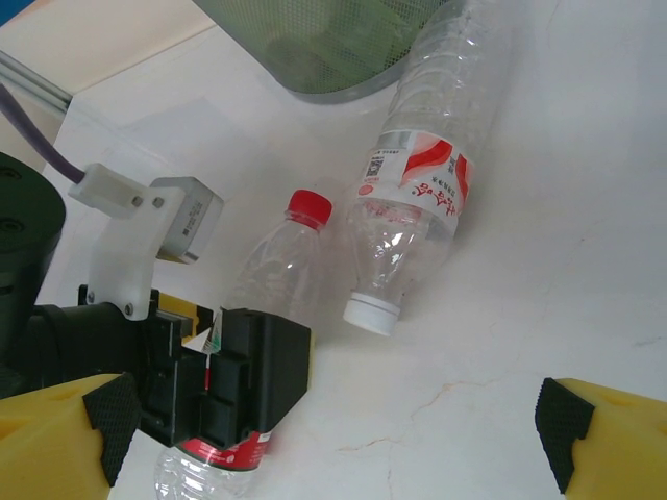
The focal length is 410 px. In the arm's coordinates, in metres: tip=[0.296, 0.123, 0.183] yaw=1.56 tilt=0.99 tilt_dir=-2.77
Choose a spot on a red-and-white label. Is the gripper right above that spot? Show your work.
Red-and-white label: pixel (418, 169)
Going straight down, the gripper lands at: (483, 418)
Error right in the picture ~ -0.006 m
Error up in the picture ~ 0.132 m
Picture right, in the arm's axes = (cos(yaw), sin(yaw)) = (cos(1.56), sin(1.56)) = (0.011, 1.000)
Picture up, in the arm's axes = (-sin(yaw), cos(yaw)) = (-1.000, 0.011)
Move = error right * picture right + error up * picture up = -0.006 * (0.011, 1.000) + 0.132 * (-1.000, 0.011) = (-0.132, -0.005) m
Target = tip + move = (0.296, 0.123) + (-0.132, -0.005) = (0.164, 0.118) m
Length of the move = sqrt((-0.132)**2 + (-0.005)**2) = 0.132 m
Lined up (within 0.02 m)? 0.132 >= 0.02, so no
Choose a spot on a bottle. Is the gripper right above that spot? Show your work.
Bottle: pixel (406, 208)
Going straight down, the gripper lands at: (483, 418)
Error right in the picture ~ -0.016 m
Error up in the picture ~ 0.108 m
Picture right, in the arm's axes = (cos(yaw), sin(yaw)) = (cos(1.56), sin(1.56)) = (0.011, 1.000)
Picture up, in the arm's axes = (-sin(yaw), cos(yaw)) = (-1.000, 0.011)
Move = error right * picture right + error up * picture up = -0.016 * (0.011, 1.000) + 0.108 * (-1.000, 0.011) = (-0.108, -0.015) m
Target = tip + move = (0.296, 0.123) + (-0.108, -0.015) = (0.188, 0.108) m
Length of the move = sqrt((-0.108)**2 + (-0.015)**2) = 0.109 m
Lined up (within 0.02 m)? 0.109 >= 0.02, so no
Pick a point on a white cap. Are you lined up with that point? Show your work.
White cap: pixel (373, 315)
Going straight down, the gripper lands at: (483, 418)
Error right in the picture ~ -0.047 m
Error up in the picture ~ 0.056 m
Picture right, in the arm's axes = (cos(yaw), sin(yaw)) = (cos(1.56), sin(1.56)) = (0.011, 1.000)
Picture up, in the arm's axes = (-sin(yaw), cos(yaw)) = (-1.000, 0.011)
Move = error right * picture right + error up * picture up = -0.047 * (0.011, 1.000) + 0.056 * (-1.000, 0.011) = (-0.057, -0.046) m
Target = tip + move = (0.296, 0.123) + (-0.057, -0.046) = (0.239, 0.077) m
Length of the move = sqrt((-0.057)**2 + (-0.046)**2) = 0.073 m
Lined up (within 0.02 m)? 0.073 >= 0.02, so no
